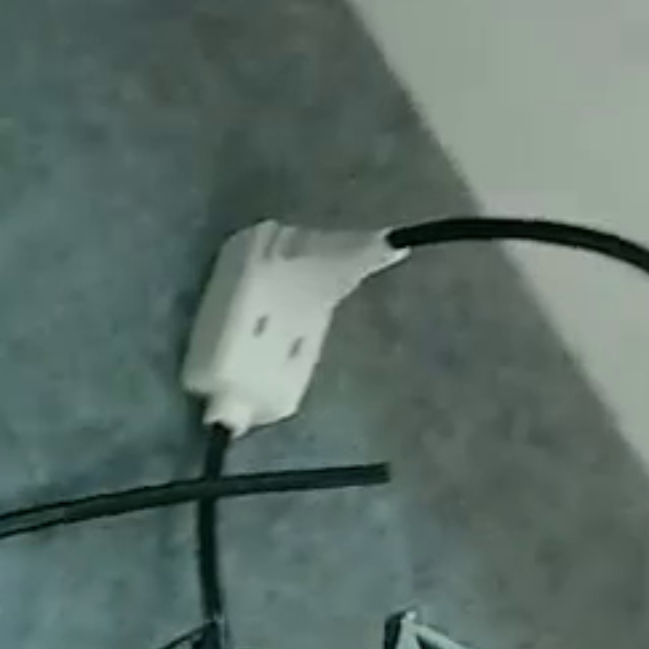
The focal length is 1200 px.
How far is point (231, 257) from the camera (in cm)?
32.9
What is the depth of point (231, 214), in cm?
35.3
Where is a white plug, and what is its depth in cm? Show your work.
Location: (281, 279)
Opposite edges: (214, 269), (321, 345)
Span in pixels = √((321 - 214)² + (345 - 269)²) = 131 px
Physical span ≈ 3.6 cm
Depth = focal length × physical span / span in pixels = 1200 × 3.6 / 131 = 33.0 cm
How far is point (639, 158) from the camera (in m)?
0.385
